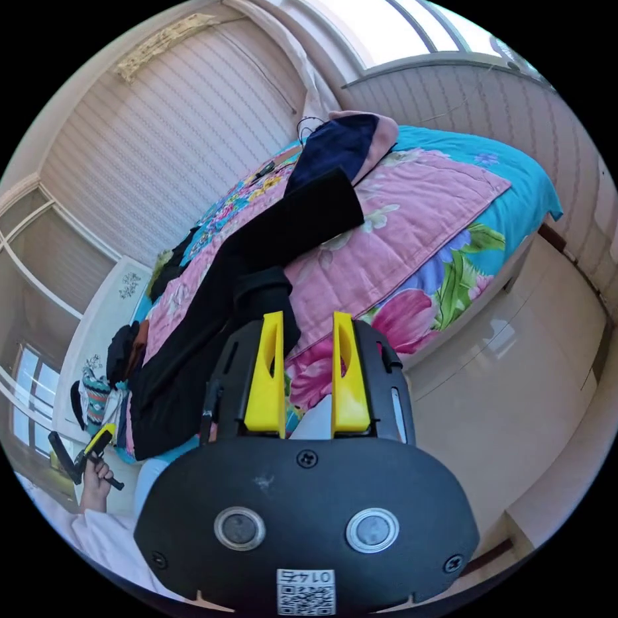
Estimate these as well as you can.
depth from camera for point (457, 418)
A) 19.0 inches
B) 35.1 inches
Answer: A)
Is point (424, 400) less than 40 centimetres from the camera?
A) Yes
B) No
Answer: B)
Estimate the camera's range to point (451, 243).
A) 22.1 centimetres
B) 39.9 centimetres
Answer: A)
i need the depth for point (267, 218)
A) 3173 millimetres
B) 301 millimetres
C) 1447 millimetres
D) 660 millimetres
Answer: B)
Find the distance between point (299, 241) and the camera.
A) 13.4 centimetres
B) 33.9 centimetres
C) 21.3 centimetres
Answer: B)
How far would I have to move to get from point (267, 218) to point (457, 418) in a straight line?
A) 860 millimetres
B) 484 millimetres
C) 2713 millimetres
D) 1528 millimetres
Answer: A)
